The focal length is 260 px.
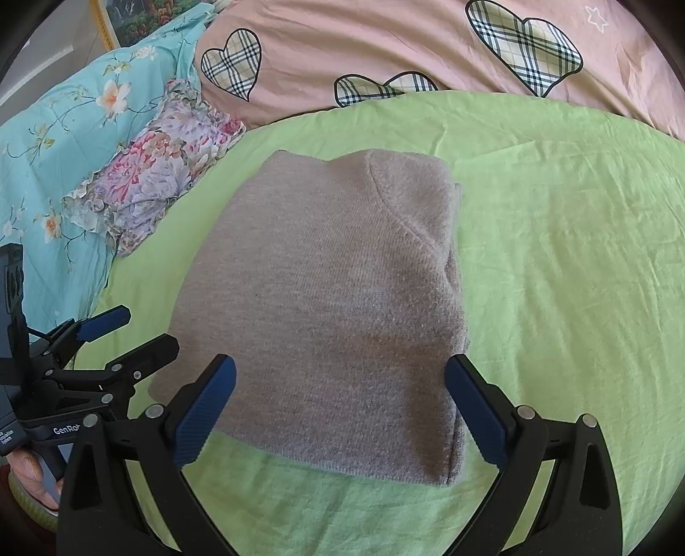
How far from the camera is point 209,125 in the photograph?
52.5 cm

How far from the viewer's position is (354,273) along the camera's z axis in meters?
0.152

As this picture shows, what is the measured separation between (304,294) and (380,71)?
44.0 cm

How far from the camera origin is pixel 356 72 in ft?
1.206

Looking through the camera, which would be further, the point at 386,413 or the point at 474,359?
the point at 474,359

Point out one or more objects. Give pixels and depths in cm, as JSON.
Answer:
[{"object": "green sheet", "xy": [557, 240], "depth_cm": 17.8}, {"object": "folded grey knit", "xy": [326, 308], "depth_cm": 14.7}]

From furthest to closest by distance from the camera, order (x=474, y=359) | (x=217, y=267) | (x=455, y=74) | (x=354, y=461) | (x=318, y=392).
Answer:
(x=455, y=74), (x=217, y=267), (x=474, y=359), (x=318, y=392), (x=354, y=461)

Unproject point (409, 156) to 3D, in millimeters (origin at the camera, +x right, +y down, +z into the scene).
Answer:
(65, -116, 221)

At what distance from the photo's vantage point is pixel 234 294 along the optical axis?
0.172 metres

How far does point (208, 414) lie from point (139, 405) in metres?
0.218

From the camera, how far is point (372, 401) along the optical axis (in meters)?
0.121

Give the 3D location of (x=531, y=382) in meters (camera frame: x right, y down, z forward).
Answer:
(0.122, 0.065, 0.125)

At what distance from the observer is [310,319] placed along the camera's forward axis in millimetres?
148

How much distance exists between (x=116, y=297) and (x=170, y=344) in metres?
0.343

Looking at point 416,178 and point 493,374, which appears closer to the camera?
point 493,374

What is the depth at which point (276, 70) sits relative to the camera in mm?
397

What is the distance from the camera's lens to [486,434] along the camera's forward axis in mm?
66

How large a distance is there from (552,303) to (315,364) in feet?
0.584
